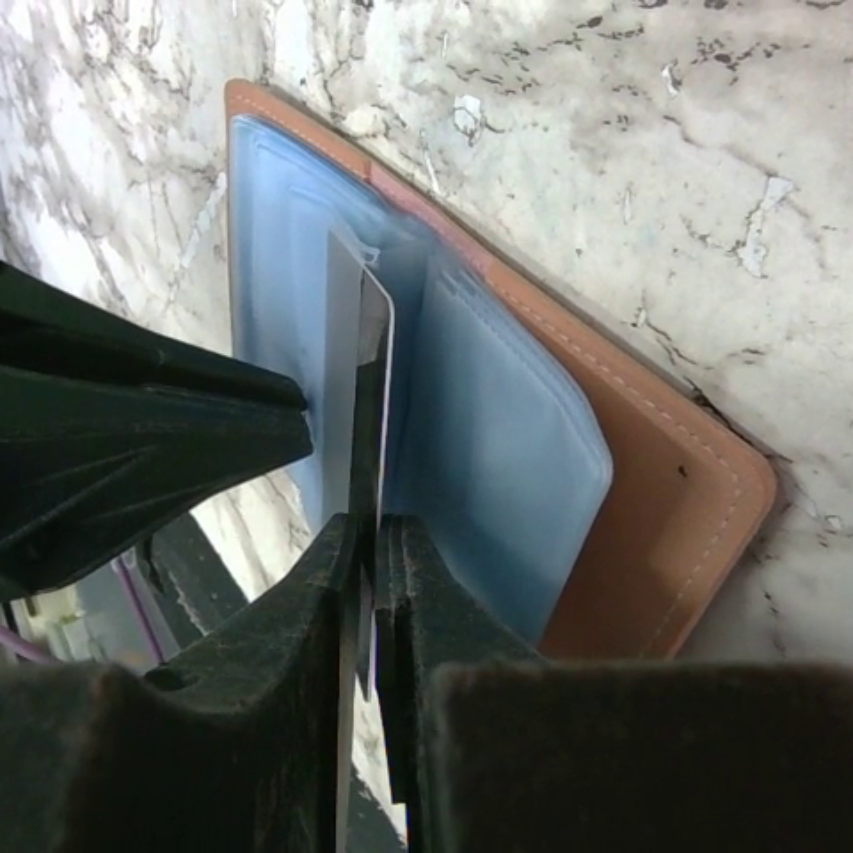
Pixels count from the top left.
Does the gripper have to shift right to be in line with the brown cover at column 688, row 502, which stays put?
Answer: Yep.
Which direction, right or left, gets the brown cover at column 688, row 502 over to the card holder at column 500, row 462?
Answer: left
